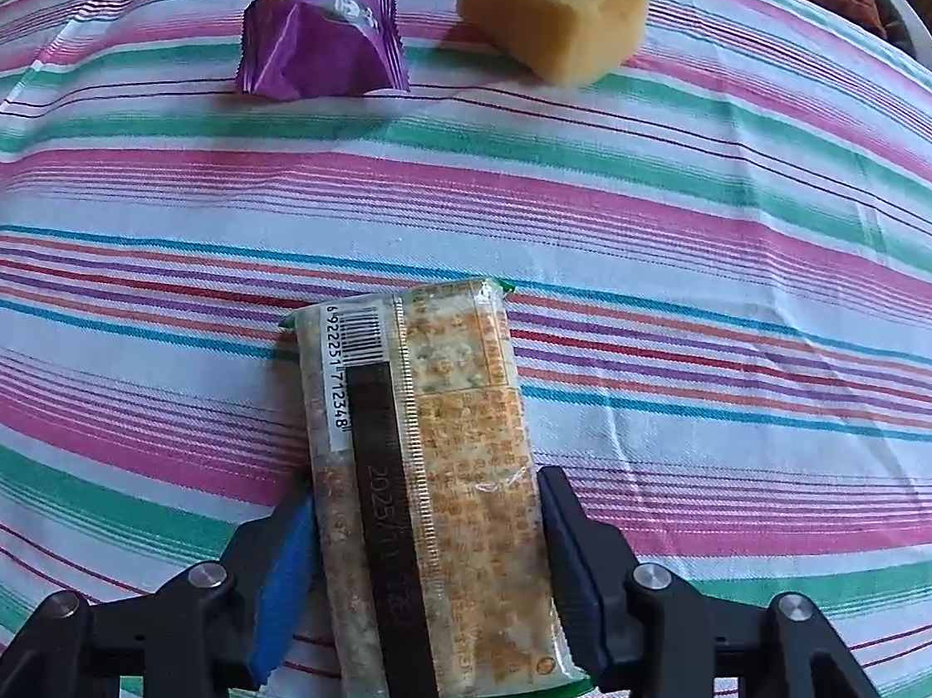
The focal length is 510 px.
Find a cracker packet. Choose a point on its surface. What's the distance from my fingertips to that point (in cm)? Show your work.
Where the fingertips would meet: pixel (432, 484), depth: about 12.9 cm
Cracker packet: pixel (427, 498), depth: about 10.3 cm
Forward = object depth - fingertip depth = 10.3 - 12.9 = -2.6 cm
Right of the fingertips: about -0.1 cm
Down from the fingertips: about -0.4 cm
Distance = sqrt(forward^2 + right^2 + down^2) = sqrt((-2.6)^2 + (-0.1)^2 + (-0.4)^2) = 2.6 cm
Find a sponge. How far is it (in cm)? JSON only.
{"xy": [556, 4], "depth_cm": 14.1}
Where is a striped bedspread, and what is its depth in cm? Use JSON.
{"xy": [805, 304], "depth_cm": 13.9}
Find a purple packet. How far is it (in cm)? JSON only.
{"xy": [306, 41], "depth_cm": 14.5}
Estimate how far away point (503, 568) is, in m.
0.098
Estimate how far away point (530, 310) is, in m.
0.138
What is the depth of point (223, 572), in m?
0.076
